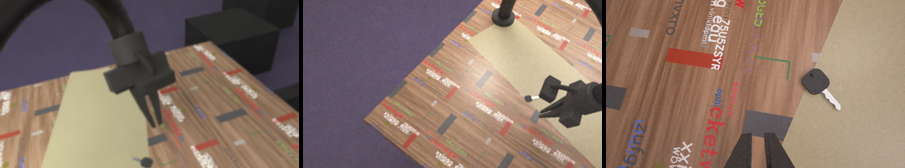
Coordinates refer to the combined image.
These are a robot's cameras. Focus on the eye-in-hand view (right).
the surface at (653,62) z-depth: 16.8 cm
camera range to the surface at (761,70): 15.9 cm
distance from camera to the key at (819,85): 14.9 cm
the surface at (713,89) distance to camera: 15.8 cm
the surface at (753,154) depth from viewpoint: 14.4 cm
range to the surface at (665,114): 15.6 cm
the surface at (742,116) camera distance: 15.1 cm
